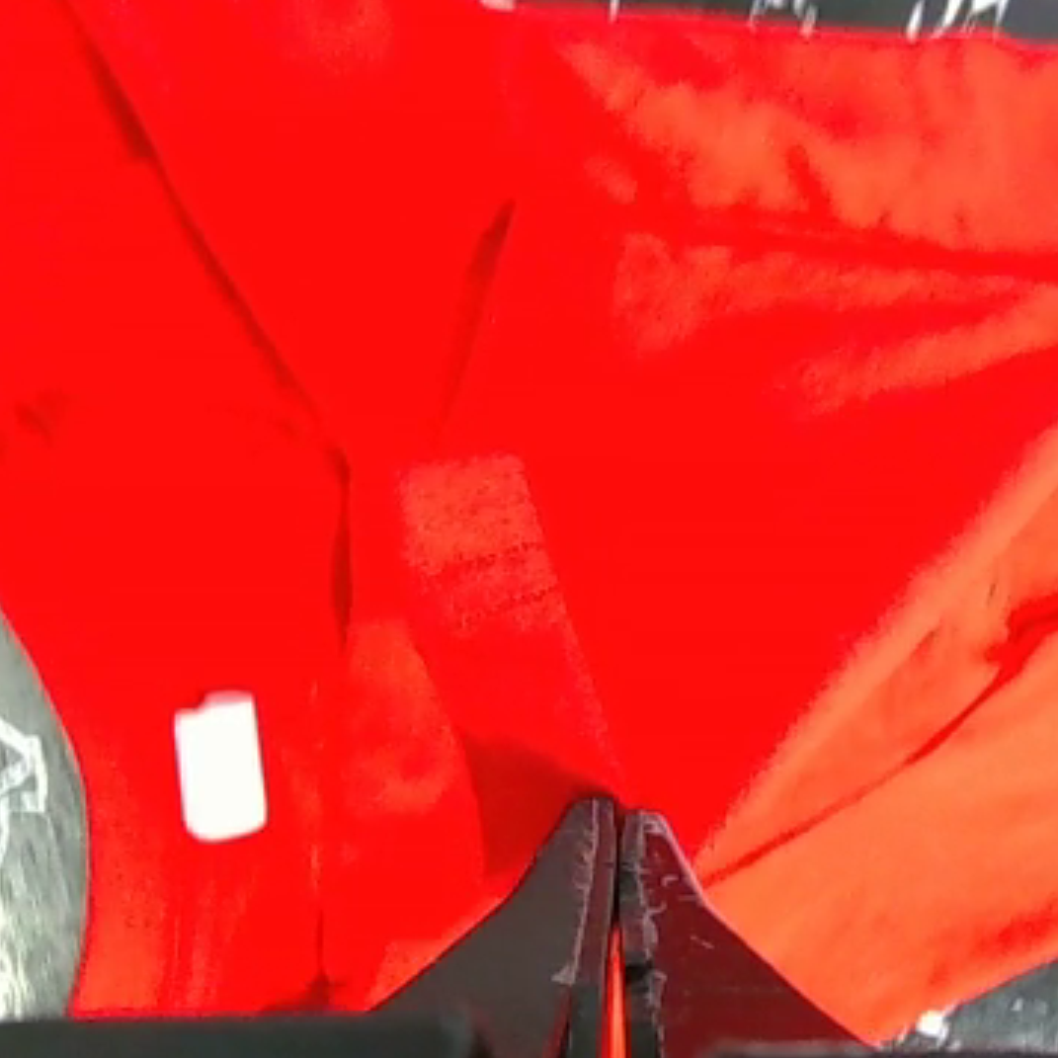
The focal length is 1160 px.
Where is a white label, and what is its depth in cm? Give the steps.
Position in the image: (220, 745)
Edge pixels: (213, 698), (228, 839)
Apparent size = √((228 - 213)² + (839 - 698)²) = 142 px
Real size ≈ 2.9 cm
Distance = focal length × real size / apparent size = 1160 × 2.9 / 142 = 23.7 cm
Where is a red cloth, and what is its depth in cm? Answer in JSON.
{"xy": [997, 478], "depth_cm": 30.0}
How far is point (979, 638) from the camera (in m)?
0.317
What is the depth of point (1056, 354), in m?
0.300
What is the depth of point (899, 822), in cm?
31.9
